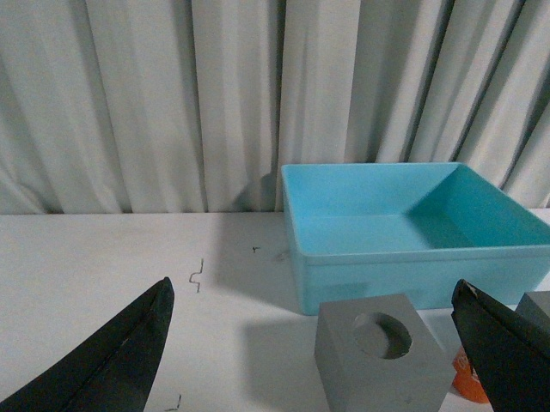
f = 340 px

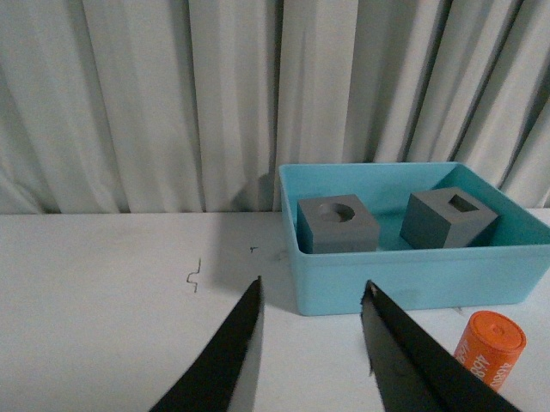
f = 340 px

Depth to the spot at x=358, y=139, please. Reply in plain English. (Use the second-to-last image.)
57.9 cm from the camera.
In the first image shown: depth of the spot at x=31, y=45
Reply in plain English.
It's roughly 44.8 cm from the lens.
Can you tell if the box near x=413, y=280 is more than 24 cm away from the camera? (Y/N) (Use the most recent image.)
Y
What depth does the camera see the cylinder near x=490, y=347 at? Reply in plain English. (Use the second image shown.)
The cylinder near x=490, y=347 sits about 29.2 cm away.
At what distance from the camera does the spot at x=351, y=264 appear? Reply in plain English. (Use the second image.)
It's 37.5 cm away.
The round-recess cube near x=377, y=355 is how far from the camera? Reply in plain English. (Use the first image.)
Approximately 29.0 cm.
